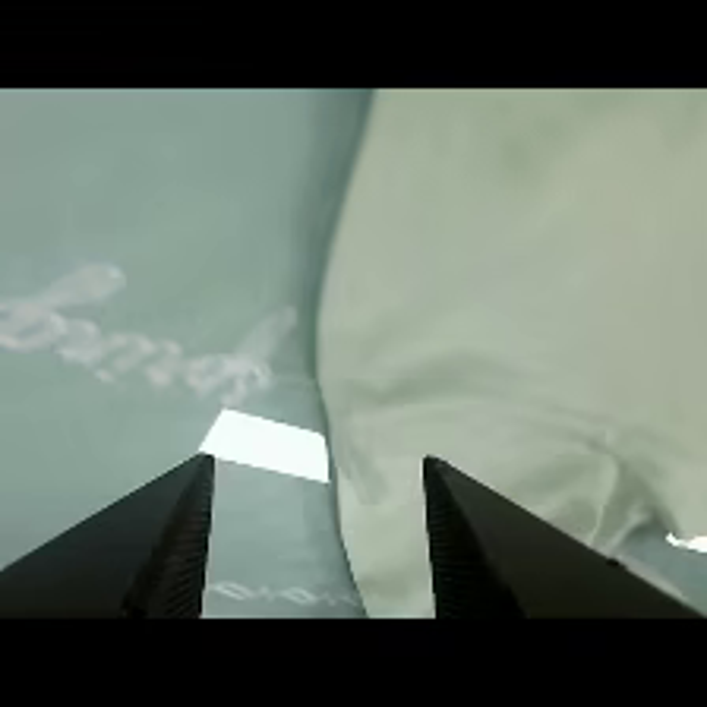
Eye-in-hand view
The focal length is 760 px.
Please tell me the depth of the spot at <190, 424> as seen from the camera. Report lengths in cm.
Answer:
28.6 centimeters
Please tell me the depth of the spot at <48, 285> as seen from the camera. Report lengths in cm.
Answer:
23.9 centimeters
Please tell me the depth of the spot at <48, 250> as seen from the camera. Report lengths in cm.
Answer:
23.3 centimeters
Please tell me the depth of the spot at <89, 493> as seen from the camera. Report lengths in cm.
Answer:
29.0 centimeters
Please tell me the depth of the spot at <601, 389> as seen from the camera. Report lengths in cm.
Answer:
35.3 centimeters
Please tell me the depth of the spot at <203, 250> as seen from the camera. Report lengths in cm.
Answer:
24.9 centimeters
